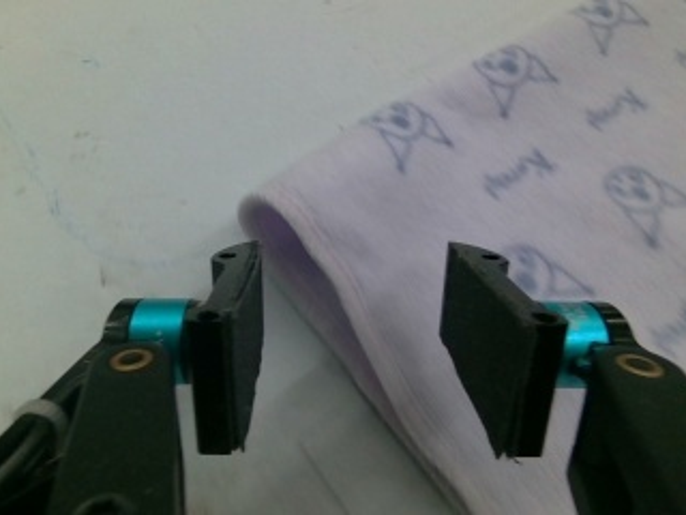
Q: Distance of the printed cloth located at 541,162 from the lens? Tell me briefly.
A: 6.0 in or so.
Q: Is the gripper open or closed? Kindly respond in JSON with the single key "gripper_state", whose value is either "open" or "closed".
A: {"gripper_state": "open"}
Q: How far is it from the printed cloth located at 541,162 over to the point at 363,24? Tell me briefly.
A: Around 3.5 in.
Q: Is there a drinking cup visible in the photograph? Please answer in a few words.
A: No, there is not.
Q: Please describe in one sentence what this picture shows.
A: A gripper with two black jaws and shiny blue fittings is positioned above a pale, folded cloth printed with small blue cartoon figures and lettering, which lies on a whitish, slightly marked surface.
